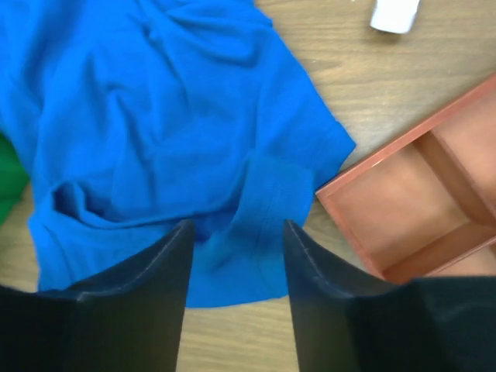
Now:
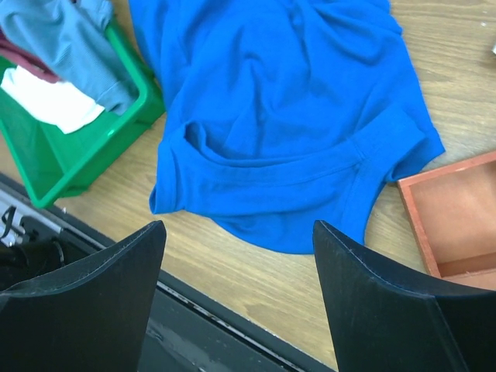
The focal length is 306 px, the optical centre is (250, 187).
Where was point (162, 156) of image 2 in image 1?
[33, 236]
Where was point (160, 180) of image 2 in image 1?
[39, 267]
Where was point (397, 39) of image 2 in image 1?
[269, 33]
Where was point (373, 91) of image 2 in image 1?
[262, 96]
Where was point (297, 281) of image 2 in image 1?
[244, 333]
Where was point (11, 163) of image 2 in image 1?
out of view
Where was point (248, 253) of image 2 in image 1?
hidden
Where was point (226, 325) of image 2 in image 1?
out of view
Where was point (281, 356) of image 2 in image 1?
out of view
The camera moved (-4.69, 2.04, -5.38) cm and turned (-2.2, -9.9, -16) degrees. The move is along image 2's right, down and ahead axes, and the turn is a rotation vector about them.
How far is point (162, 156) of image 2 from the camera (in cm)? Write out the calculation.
In image 1: (33, 236)
Lens distortion: small
Corrected for the turn = (33, 236) rotated by (2.2, 9.9, 16) degrees = (101, 171)
Parallax in x = 101 - 162 = -61 px
Pixels from centre = 101 - 250 = -149 px
Depth = (focal length * move right - pixels from centre * move ahead) / parallax = (306 * (-4.69) - (-149) * (-5.38)) / (-61) = (-1435.14 - 801.62) / (-61) = -2236.76 / (-61) = 36.7 cm
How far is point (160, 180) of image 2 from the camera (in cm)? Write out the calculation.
In image 1: (39, 267)
Lens distortion: small
Corrected for the turn = (39, 267) rotated by (2.2, 9.9, 16) degrees = (99, 200)
Parallax in x = 99 - 160 = -61 px
Pixels from centre = 99 - 250 = -151 px
Depth = (focal length * move right - pixels from centre * move ahead) / parallax = (306 * (-4.69) - (-151) * (-5.38)) / (-61) = (-1435.14 - 812.38) / (-61) = -2247.52 / (-61) = 36.8 cm
